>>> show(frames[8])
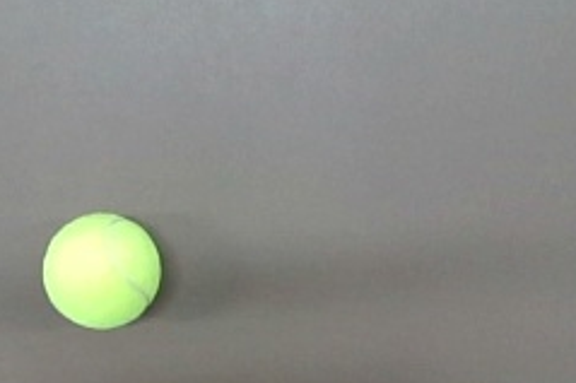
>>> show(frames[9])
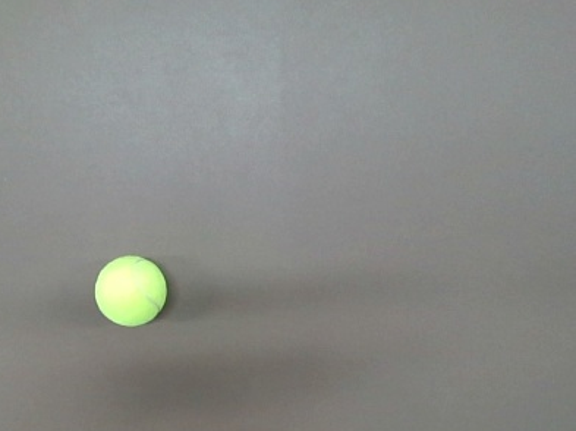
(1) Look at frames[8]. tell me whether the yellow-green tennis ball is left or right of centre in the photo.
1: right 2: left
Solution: 2
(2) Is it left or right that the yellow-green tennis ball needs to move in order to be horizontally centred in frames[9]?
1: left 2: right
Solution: 2
